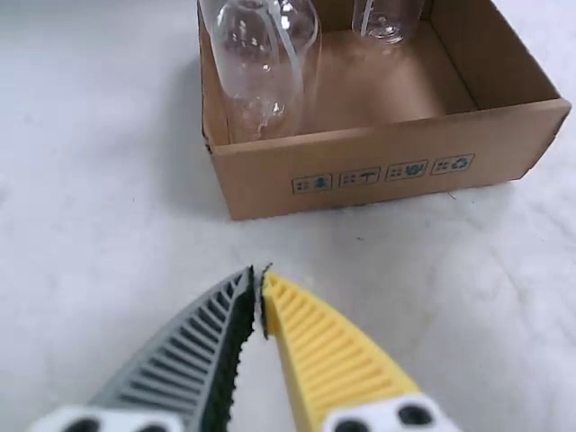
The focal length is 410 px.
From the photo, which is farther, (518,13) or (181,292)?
(518,13)

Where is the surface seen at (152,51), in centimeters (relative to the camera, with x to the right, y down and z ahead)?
(-10.5, -12.8, 31.4)

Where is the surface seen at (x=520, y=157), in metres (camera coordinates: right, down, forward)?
(0.118, -0.031, 0.208)

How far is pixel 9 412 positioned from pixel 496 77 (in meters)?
0.295

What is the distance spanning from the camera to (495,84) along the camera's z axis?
0.234 metres

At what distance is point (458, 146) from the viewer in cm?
19.5

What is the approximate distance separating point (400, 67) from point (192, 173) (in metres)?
0.161

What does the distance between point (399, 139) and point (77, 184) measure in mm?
186

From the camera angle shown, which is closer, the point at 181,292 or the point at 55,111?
the point at 181,292

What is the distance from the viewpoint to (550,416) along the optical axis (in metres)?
0.155

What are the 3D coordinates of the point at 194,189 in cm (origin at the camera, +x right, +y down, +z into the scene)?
(-5.4, -1.6, 23.3)

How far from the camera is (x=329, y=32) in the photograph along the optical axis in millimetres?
309

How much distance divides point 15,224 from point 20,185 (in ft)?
0.097

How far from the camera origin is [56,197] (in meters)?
0.238

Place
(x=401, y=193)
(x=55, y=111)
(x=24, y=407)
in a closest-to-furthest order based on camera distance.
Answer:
(x=24, y=407), (x=401, y=193), (x=55, y=111)

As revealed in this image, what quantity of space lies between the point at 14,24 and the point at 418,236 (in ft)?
1.298

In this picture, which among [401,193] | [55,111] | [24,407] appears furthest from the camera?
[55,111]

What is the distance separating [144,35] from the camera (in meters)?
0.328

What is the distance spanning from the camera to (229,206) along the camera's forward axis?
0.208 m

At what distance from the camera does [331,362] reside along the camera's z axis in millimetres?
93

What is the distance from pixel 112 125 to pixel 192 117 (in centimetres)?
5.3

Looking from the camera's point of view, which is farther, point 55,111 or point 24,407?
point 55,111

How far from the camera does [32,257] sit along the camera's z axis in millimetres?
217
